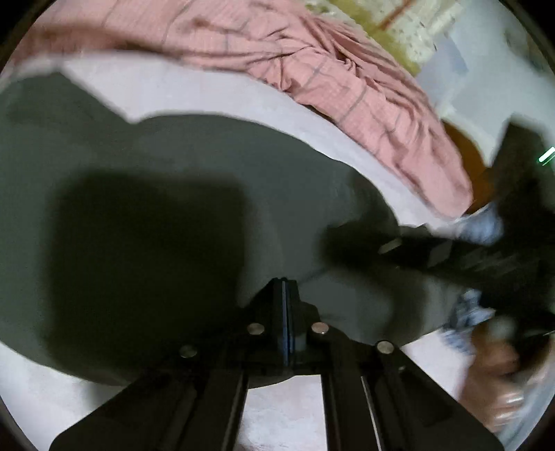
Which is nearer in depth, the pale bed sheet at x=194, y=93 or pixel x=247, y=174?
Pixel x=247, y=174
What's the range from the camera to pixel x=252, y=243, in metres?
0.114 m
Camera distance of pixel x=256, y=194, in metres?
0.126 m
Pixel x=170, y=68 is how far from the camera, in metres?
0.224 m
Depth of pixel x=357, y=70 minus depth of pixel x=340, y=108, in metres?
0.085 m
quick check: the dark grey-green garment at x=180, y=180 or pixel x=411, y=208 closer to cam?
The dark grey-green garment at x=180, y=180
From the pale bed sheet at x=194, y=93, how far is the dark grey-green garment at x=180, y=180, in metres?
0.196 m
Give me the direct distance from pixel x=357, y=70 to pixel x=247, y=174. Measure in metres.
0.587 m
